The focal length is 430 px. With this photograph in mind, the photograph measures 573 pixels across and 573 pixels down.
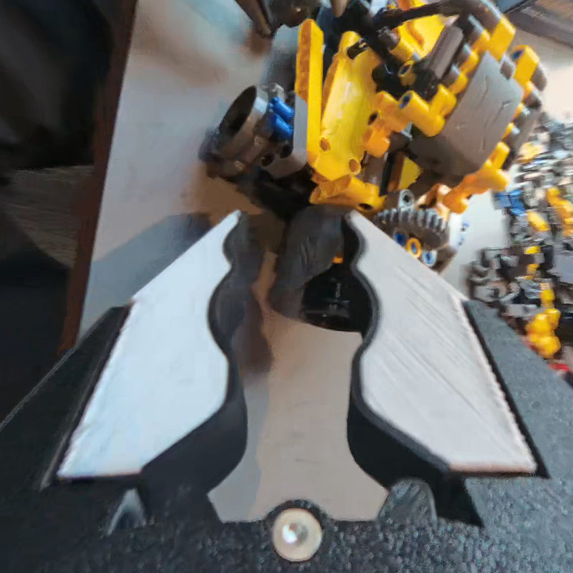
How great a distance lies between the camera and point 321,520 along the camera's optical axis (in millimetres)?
56

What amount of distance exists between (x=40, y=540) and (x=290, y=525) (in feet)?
0.105

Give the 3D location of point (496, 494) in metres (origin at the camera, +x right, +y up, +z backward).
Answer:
(0.030, -0.029, -0.061)

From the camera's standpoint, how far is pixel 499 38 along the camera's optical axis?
0.446 feet

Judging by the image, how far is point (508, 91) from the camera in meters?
0.140

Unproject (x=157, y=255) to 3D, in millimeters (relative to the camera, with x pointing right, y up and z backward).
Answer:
(-48, 12, -162)

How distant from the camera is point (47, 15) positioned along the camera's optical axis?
0.886 ft

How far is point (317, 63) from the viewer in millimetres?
159

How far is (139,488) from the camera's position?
0.064 meters

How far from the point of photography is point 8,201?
0.738 metres

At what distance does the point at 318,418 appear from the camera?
7.86 inches

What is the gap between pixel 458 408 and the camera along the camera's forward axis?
7.3 centimetres

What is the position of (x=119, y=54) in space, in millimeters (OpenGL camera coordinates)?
(-65, 92, -166)
